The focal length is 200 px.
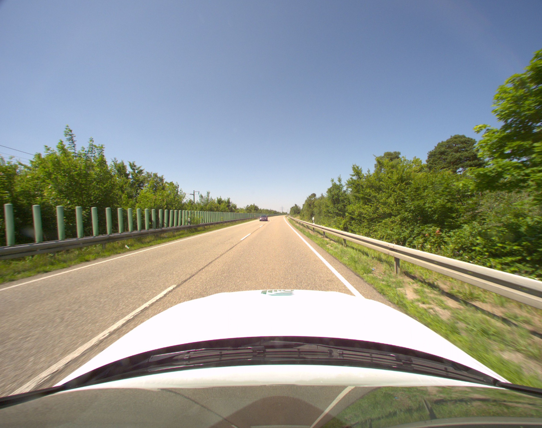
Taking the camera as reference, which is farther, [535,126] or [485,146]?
[485,146]

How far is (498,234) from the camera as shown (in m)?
6.10

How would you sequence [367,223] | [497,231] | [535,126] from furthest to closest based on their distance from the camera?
[367,223] → [497,231] → [535,126]

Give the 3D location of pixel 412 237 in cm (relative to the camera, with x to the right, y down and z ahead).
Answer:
(616, 109, 909)

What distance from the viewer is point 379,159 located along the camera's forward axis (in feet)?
43.2

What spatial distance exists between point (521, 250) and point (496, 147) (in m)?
2.92

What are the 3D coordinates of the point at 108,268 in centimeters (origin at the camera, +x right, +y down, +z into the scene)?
(-500, 164, 608)

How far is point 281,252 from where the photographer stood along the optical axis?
26.1 ft

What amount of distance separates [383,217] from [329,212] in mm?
11009

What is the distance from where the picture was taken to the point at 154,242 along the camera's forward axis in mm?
10940

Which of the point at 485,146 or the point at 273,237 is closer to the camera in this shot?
the point at 485,146

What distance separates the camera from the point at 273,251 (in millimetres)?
8339

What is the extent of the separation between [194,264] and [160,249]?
3922 mm

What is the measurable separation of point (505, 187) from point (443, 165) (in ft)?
21.1

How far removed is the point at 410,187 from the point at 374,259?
4.74 meters

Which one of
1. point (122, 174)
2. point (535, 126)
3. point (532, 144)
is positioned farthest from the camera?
point (122, 174)

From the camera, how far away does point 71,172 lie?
36.8 feet

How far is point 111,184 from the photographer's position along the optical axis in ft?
45.4

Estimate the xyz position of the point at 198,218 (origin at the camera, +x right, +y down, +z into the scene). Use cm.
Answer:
(-737, 53, 1963)

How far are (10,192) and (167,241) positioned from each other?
20.8 ft

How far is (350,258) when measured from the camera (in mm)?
6428

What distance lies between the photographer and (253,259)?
6.95 meters

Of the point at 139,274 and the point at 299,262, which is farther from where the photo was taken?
the point at 299,262
